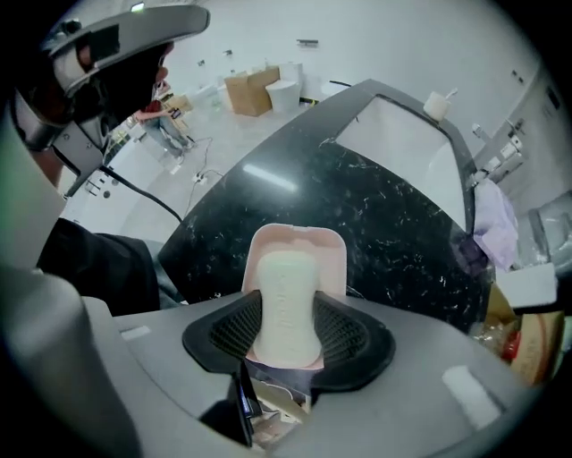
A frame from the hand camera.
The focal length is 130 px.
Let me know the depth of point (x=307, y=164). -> 17.7 cm.
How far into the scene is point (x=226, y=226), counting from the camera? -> 14.9 cm.
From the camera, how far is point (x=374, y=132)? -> 34.8 cm.
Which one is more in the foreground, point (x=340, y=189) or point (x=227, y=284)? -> Point (x=227, y=284).
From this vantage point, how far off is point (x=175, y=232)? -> 15.0 cm.
